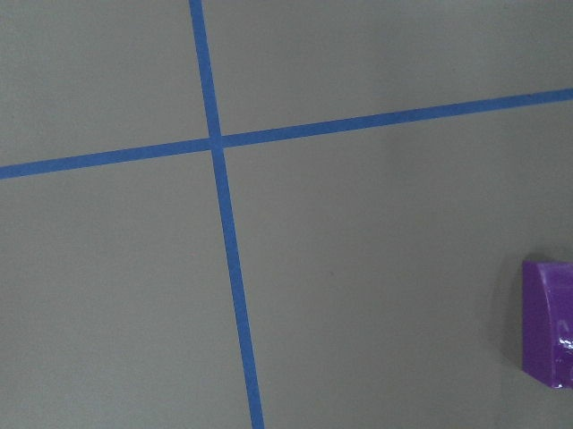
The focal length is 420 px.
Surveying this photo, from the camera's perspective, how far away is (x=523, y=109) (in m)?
0.35

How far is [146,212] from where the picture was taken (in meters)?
0.33

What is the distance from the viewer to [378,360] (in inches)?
13.46

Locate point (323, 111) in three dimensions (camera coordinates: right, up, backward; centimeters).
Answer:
(3.0, 8.6, -33.9)

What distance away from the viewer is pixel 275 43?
33.7 centimetres

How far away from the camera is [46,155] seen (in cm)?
33.0

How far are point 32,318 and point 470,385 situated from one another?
360 mm

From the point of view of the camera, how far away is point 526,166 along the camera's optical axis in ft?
1.14

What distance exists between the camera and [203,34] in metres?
0.33

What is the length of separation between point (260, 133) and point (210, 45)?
8.1cm

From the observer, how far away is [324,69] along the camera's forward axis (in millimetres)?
339

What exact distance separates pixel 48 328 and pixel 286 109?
0.26 meters

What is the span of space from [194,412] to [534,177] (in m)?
0.34

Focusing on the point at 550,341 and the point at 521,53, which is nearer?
the point at 550,341

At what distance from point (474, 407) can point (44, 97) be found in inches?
16.97

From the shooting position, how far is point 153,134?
333mm

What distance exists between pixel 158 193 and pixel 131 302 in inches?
3.55

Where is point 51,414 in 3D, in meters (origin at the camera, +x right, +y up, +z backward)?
(-0.188, -0.158, -0.331)

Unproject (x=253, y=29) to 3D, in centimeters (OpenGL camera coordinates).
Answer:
(-2.7, 15.1, -33.6)
